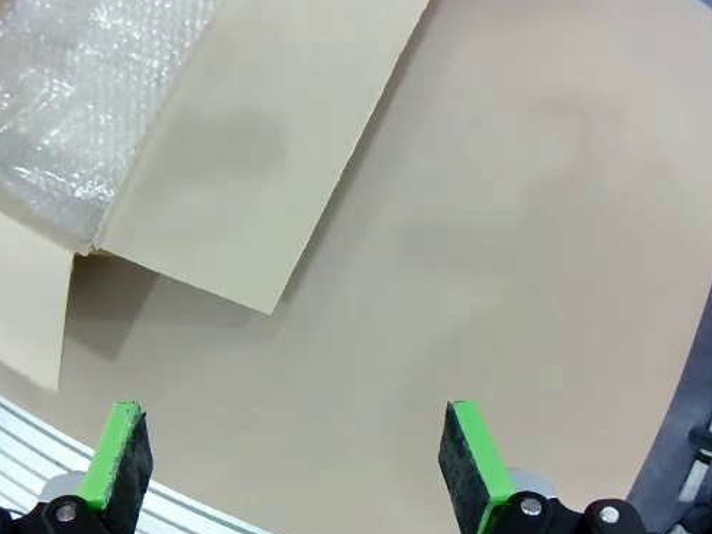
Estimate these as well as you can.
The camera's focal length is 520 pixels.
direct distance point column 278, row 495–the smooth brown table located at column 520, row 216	11.1 in
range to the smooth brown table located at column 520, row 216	15.1 in
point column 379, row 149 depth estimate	15.0 in
